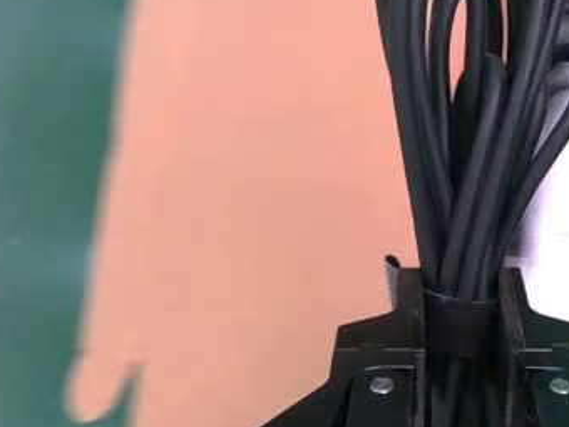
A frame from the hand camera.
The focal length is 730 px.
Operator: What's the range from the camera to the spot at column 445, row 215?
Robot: roughly 151 millimeters
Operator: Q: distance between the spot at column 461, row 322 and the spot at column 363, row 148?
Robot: roughly 201 millimeters
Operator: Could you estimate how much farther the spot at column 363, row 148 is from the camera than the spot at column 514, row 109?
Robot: roughly 200 millimeters
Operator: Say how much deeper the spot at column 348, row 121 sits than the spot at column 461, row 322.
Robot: roughly 202 millimeters
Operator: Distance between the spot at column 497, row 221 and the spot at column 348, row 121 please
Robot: roughly 206 millimeters
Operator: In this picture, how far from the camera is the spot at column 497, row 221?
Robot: roughly 148 millimeters
